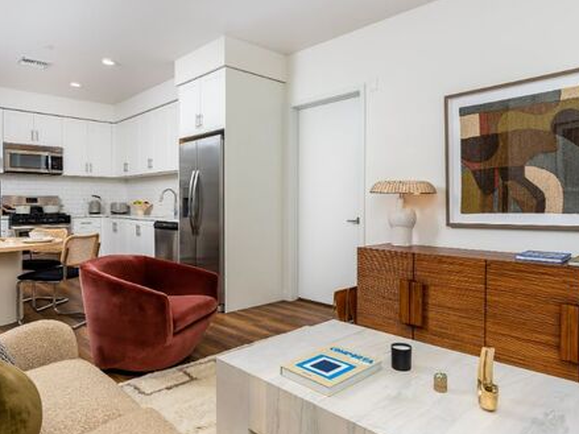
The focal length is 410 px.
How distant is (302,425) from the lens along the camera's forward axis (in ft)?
4.36

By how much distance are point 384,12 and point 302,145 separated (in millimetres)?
1481

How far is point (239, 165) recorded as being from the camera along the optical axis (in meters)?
4.09

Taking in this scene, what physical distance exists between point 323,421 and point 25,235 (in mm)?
5876

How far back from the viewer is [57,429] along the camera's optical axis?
3.52 ft

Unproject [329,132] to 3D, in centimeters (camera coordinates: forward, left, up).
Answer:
(416, -40, 84)

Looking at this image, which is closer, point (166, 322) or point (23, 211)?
point (166, 322)

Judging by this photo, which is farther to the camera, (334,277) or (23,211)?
(23,211)

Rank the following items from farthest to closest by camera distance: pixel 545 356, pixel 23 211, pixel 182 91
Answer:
1. pixel 23 211
2. pixel 182 91
3. pixel 545 356

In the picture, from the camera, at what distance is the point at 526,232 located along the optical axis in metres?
2.80

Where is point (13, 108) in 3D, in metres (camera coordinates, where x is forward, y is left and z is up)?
(5.78, 3.77, 1.47)

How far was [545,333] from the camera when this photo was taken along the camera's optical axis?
2.25m

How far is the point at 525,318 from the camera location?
7.64 feet

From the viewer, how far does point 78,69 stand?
4943 mm

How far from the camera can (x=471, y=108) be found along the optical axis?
302 centimetres

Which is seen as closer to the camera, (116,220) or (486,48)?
(486,48)

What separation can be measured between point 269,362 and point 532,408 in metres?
0.92

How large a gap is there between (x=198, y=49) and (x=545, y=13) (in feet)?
10.0

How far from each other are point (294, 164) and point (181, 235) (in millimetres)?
1465

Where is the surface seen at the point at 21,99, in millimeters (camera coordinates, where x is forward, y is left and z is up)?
(5833, 3696, 1614)

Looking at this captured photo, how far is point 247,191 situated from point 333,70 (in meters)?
1.44

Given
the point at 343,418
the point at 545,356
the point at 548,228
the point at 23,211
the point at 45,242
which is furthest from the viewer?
the point at 23,211

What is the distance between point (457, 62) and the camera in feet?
10.3
